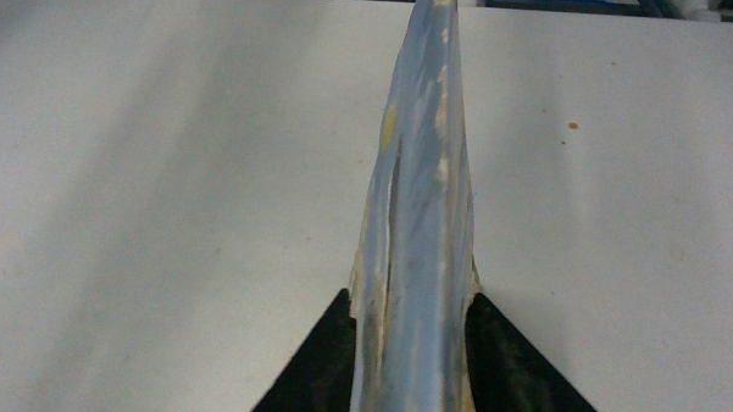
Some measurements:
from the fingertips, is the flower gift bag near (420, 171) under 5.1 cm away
Yes.
